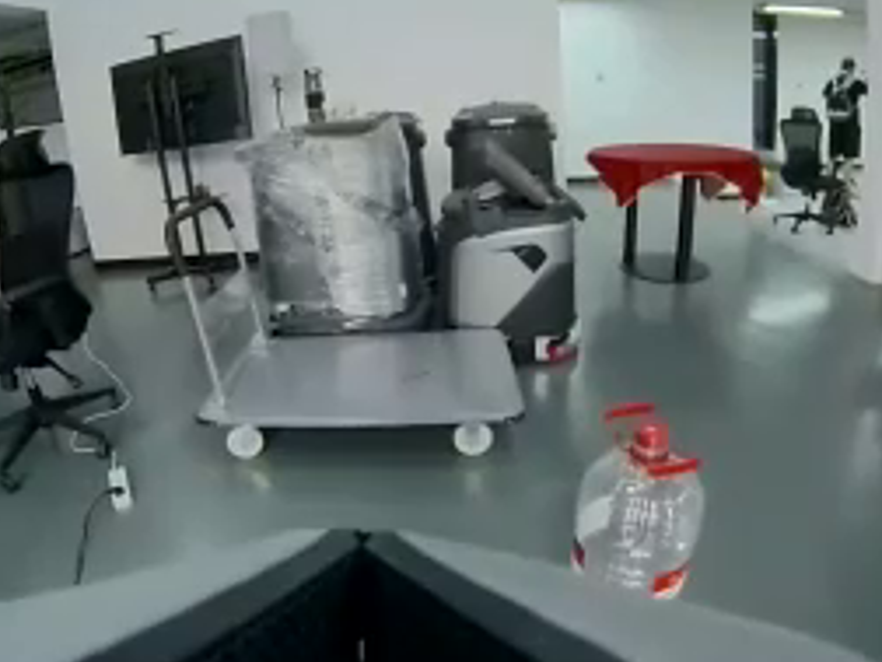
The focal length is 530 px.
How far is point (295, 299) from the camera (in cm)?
235.0
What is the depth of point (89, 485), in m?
1.674
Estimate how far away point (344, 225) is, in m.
2.199
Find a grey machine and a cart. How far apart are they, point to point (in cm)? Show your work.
Grey machine: pixel (505, 222), depth ≈ 204.7 cm
Cart: pixel (372, 376), depth ≈ 191.2 cm
Gap in the image plane ≈ 78.1 cm
Depth gap = 204.7 - 191.2 = 13.5 cm
Straight-line distance = √(gap in the image plane² + depth gap²) = √(78.1² + 13.5²) = 79.3 cm
